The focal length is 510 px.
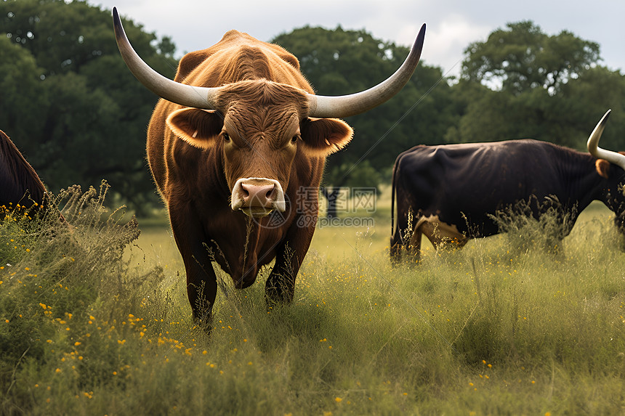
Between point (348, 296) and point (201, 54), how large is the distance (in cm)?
314

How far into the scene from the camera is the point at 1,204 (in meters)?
4.69

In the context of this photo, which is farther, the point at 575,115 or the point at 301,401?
the point at 575,115

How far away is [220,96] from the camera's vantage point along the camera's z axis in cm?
366

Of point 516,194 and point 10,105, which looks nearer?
point 516,194

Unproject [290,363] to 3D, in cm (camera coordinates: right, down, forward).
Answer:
(-14, 98, 322)

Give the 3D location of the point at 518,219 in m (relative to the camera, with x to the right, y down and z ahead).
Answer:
(2.93, 0.17, 7.30)

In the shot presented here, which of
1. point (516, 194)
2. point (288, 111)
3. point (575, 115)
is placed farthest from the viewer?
point (575, 115)

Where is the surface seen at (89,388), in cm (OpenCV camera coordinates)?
(-118, 96, 273)

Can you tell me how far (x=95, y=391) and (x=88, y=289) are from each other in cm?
99

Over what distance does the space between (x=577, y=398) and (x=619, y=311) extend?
5.08ft

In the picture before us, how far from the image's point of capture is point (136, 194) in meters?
21.8

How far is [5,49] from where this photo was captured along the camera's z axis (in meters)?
16.6

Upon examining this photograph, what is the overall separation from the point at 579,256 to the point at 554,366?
4134 mm

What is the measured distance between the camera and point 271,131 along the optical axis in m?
3.46

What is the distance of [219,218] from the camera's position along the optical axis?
398 centimetres

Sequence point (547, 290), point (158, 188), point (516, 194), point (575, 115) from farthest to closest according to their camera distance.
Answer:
1. point (575, 115)
2. point (516, 194)
3. point (158, 188)
4. point (547, 290)

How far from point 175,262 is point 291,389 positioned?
475 cm

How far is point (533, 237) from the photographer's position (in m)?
6.88

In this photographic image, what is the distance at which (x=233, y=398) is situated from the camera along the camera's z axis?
2.69 metres

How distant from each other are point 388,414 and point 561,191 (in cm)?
636

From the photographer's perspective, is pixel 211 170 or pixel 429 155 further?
pixel 429 155

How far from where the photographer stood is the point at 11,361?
2.94m
